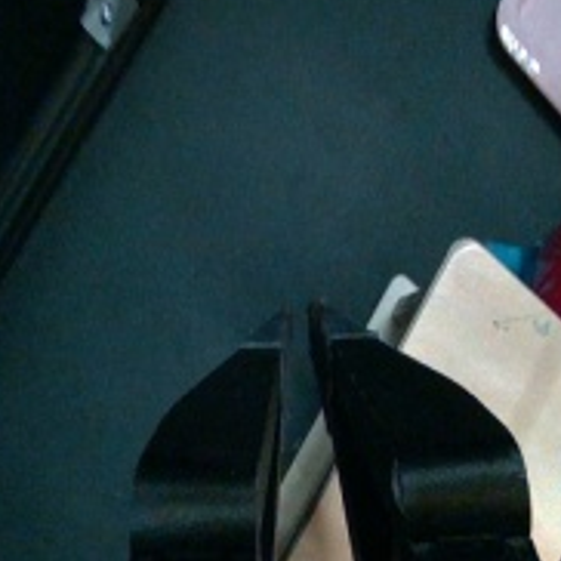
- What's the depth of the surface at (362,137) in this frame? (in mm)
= 311
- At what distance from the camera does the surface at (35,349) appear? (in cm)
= 30.4
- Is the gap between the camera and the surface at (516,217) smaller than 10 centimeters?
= nope
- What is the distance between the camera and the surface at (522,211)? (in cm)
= 30.6
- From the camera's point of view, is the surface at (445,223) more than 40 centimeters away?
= nope
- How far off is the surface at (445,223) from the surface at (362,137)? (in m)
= 0.067
